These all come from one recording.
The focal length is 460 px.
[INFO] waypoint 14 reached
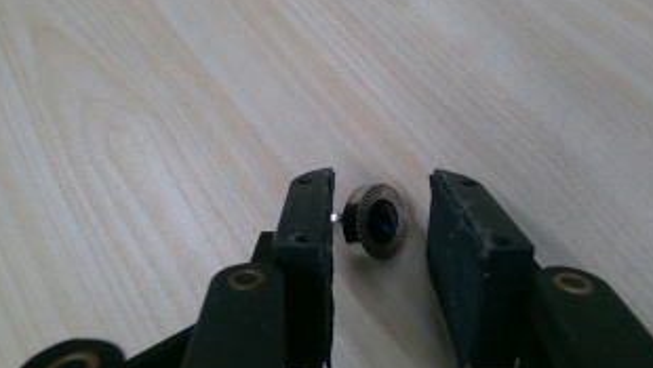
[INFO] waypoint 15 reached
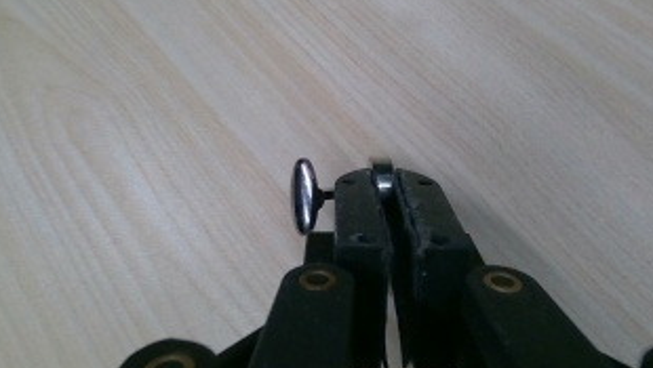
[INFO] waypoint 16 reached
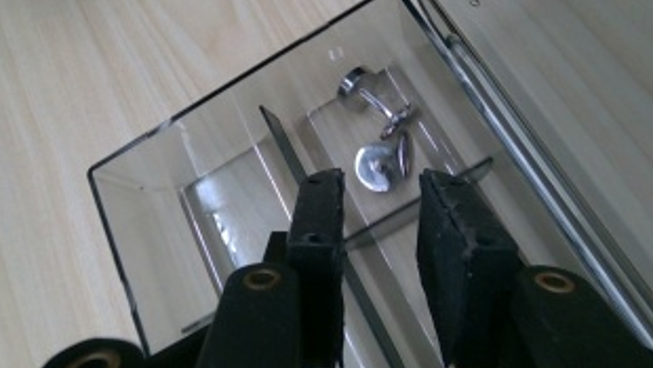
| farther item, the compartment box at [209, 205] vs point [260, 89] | the compartment box at [209, 205] |
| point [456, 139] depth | 0.173 m |
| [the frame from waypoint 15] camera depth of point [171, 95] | 0.140 m |
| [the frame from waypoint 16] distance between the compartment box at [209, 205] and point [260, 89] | 0.059 m |
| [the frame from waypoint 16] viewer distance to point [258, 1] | 0.213 m |
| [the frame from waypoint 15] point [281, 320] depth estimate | 0.062 m |
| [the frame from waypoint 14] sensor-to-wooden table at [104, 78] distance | 0.147 m |
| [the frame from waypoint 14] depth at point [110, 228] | 0.135 m |
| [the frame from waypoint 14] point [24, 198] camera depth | 0.144 m |
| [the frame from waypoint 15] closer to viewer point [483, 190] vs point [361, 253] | point [361, 253] |
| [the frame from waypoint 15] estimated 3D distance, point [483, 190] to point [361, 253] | 0.055 m |
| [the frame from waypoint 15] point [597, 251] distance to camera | 0.109 m |
